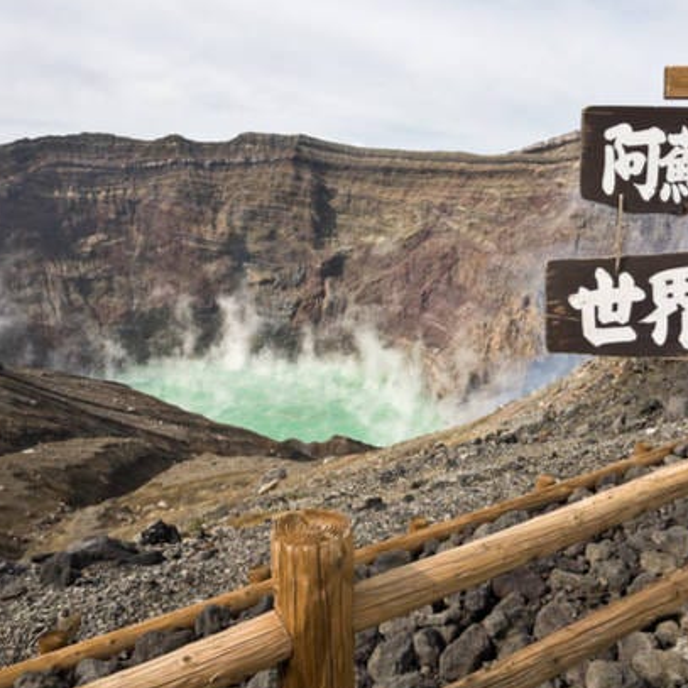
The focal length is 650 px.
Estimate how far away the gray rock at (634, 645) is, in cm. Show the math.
Endpoints: (617, 656), (653, 636)
Physical span ~ 19.9 cm
Span in the image = sqrt((653 - 617)**2 + (656 - 636)**2) = 41 px
Distance from the camera = focal length * physical span / span in the image = 650 * 19.9 / 41 = 315.5 cm
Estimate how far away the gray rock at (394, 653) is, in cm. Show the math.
Endpoints: (412, 633), (372, 680)
Physical span ~ 31.3 cm
Span in the image = sqrt((412 - 372)**2 + (680 - 633)**2) = 62 px
Distance from the camera = focal length * physical span / span in the image = 650 * 31.3 / 62 = 328.1 cm
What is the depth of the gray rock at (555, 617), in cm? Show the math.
Endpoints: (534, 633), (576, 610)
Physical span ~ 25.8 cm
Span in the image = sqrt((576 - 534)**2 + (633 - 610)**2) = 48 px
Distance from the camera = focal length * physical span / span in the image = 650 * 25.8 / 48 = 349.4 cm
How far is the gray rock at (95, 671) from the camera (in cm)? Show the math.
Endpoints: (73, 675), (115, 661)
Physical span ~ 23.0 cm
Span in the image = sqrt((115 - 73)**2 + (675 - 661)**2) = 44 px
Distance from the camera = focal length * physical span / span in the image = 650 * 23.0 / 44 = 339.8 cm
